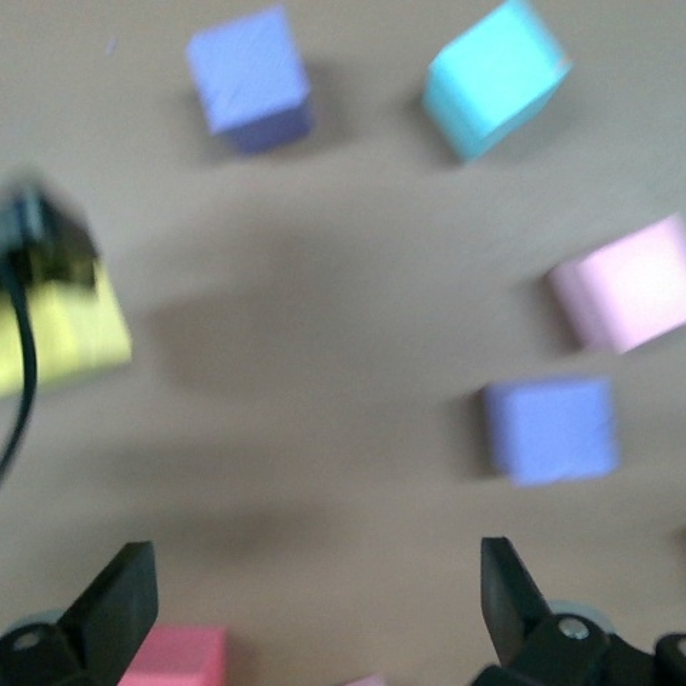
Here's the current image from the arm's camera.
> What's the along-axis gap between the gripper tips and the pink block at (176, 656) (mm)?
190 mm
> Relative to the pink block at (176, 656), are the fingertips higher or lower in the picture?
higher
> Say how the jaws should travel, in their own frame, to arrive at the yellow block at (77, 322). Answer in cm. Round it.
12 cm left, 6 cm up and 10 cm forward
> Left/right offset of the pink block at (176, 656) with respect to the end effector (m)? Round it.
0.11 m left
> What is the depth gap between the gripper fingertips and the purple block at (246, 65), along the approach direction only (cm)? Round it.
20 cm
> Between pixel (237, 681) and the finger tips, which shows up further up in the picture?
the finger tips
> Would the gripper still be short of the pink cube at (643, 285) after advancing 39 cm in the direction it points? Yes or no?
no
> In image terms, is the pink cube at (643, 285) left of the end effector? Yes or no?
no
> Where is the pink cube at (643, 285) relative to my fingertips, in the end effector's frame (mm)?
190 mm right, 76 mm up and 184 mm forward
